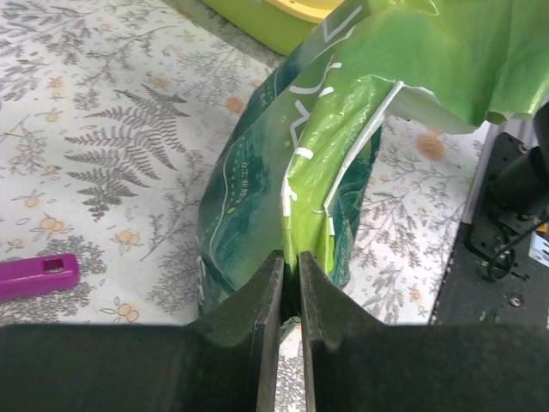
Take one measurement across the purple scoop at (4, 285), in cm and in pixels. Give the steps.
True size ≈ 2.6 cm
Edge pixels: (0, 263), (7, 300)
Apparent size = √((7 - 0)² + (300 - 263)²) = 38 px
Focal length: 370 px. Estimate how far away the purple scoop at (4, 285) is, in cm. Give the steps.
Depth = focal length × true size / apparent size = 370 × 2.6 / 38 = 25.3 cm
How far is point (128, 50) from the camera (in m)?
0.398
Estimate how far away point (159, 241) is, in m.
0.313
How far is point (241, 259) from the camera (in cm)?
16.6
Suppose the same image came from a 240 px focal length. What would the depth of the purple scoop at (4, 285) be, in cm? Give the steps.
Depth = focal length × true size / apparent size = 240 × 2.6 / 38 = 16.4 cm
